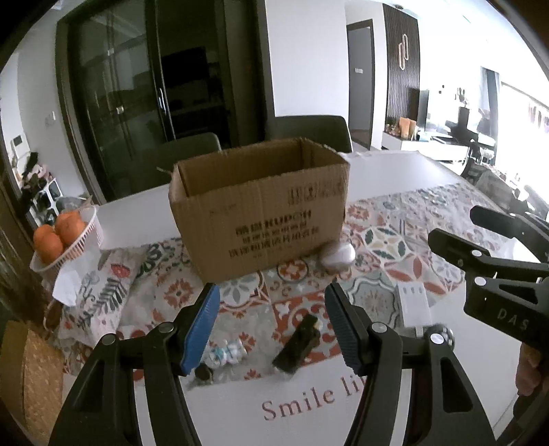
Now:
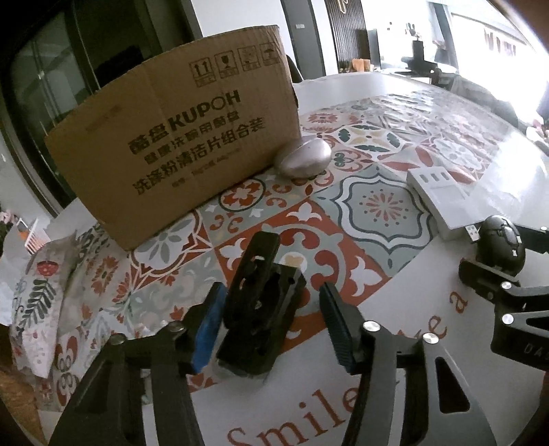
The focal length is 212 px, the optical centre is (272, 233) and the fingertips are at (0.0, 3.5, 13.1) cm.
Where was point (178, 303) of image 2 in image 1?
[245, 331]
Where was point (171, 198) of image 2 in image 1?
[248, 262]
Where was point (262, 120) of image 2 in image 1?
[319, 228]
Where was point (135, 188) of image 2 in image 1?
[229, 252]
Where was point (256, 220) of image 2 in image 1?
[299, 293]
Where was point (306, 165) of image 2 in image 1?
[337, 265]
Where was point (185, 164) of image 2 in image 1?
[265, 247]
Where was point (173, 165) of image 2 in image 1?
[258, 246]
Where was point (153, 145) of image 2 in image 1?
[251, 233]
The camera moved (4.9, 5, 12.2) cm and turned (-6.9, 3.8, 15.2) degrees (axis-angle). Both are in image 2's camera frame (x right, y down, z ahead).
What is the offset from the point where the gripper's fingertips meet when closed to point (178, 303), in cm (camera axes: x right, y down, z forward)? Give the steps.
Same point in image 1: (245, 331)
Lens distortion: too large to triangulate
Estimated depth: about 14.2 cm
Right of the camera: about -7.0 cm
Down from the camera: about 5.3 cm
From the fingertips = (right, down, depth) - fingertips = (-7.0, 5.3, 14.2) - (0.0, 3.5, 13.1) = (-7.0, 1.8, 1.1) cm
If I closed now, would that point be between the fingertips? no
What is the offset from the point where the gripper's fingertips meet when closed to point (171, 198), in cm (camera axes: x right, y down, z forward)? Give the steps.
Same point in image 1: (248, 262)
Lens distortion: too large to triangulate
Estimated depth: about 18.2 cm
Right of the camera: about -9.5 cm
Down from the camera: about -3.3 cm
From the fingertips = (right, down, depth) - fingertips = (-9.5, -3.3, 18.2) - (0.0, 3.5, 13.1) = (-9.5, -6.8, 5.1) cm
If I closed now, would that point be between the fingertips? no
